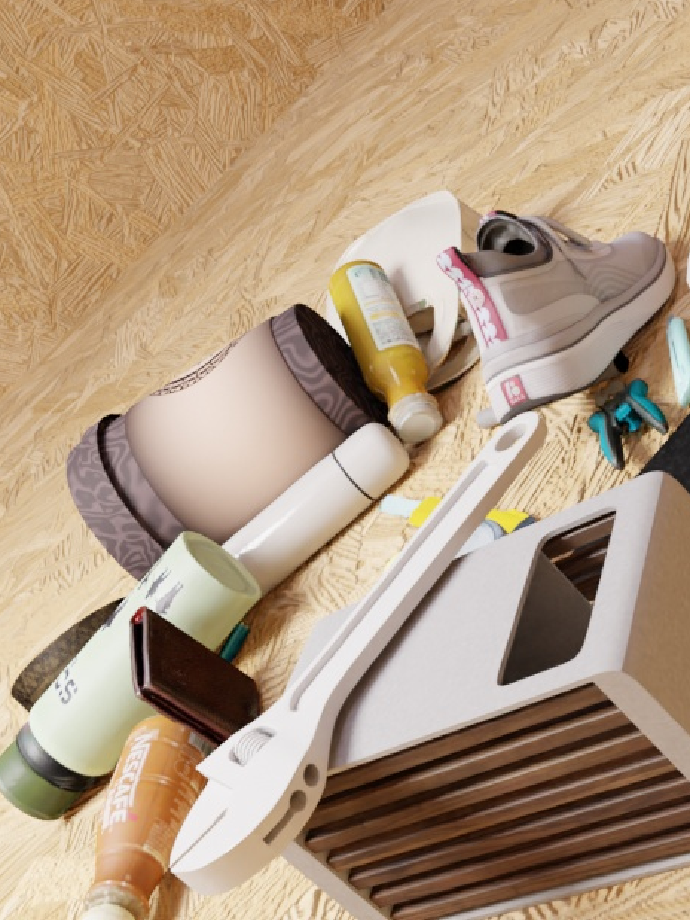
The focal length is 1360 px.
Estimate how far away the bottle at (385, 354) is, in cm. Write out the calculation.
Edges: (346, 263), (428, 440)
True size across the view ≈ 16.5 cm
Size in pixels = √((428 − 346)² + (440 − 263)²) = 195 px
Distance = focal length × true size ÷ size in pixels = 1360 × 16.5 ÷ 195 = 115.1 cm
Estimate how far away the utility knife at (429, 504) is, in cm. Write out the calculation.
Edges: (378, 509), (537, 520)
True size across the view ≈ 11.2 cm
Size in pixels = √((537 − 378)² + (520 − 509)²) = 159 px
Distance = focal length × true size ÷ size in pixels = 1360 × 11.2 ÷ 159 = 95.8 cm
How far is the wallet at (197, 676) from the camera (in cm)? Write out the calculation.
Edges: (131, 621), (262, 709)
True size across the view ≈ 10.6 cm
Size in pixels = √((262 − 131)² + (709 − 621)²) = 158 px
Distance = focal length × true size ÷ size in pixels = 1360 × 10.6 ÷ 158 = 91.2 cm
